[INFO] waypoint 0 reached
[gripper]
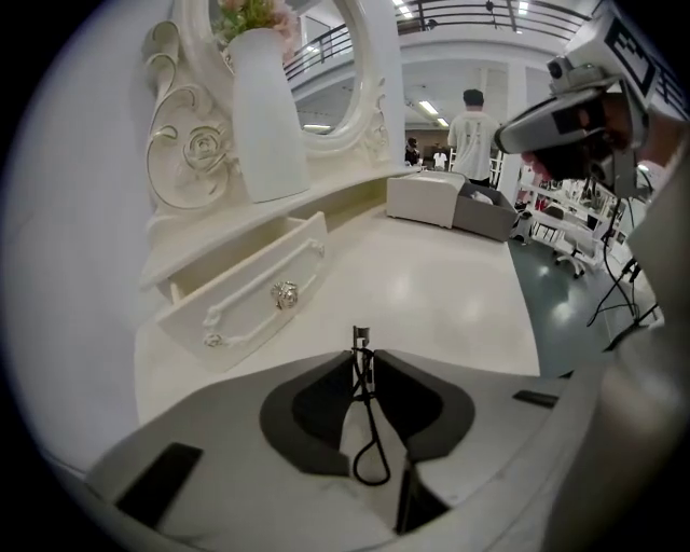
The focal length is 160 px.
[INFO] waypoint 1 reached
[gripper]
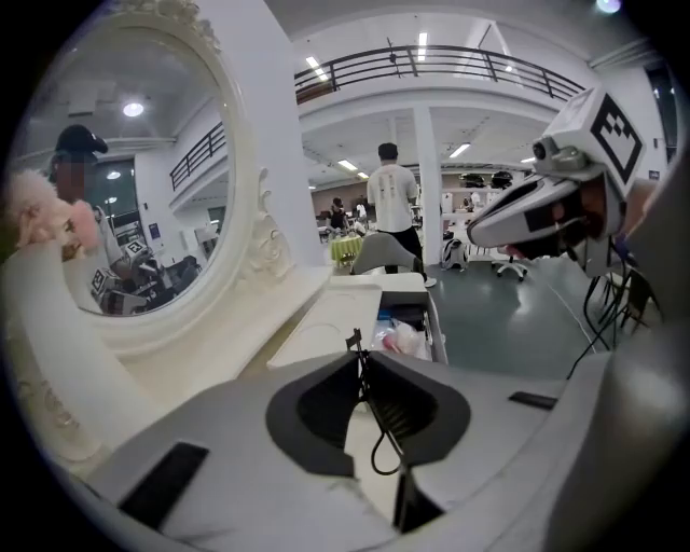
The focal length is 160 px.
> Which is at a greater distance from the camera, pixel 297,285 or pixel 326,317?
pixel 297,285
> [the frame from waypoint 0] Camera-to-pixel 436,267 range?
194 millimetres
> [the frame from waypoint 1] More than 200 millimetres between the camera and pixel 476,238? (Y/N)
N
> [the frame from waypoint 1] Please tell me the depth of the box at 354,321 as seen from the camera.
279 millimetres
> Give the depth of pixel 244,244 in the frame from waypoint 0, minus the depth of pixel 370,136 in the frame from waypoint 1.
-2480 millimetres
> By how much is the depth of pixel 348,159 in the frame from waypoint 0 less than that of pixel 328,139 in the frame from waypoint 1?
2208 millimetres
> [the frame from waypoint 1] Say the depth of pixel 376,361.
94 millimetres
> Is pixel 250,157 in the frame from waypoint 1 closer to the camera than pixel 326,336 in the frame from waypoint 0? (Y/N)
N
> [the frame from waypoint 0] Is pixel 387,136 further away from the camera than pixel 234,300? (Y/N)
Y
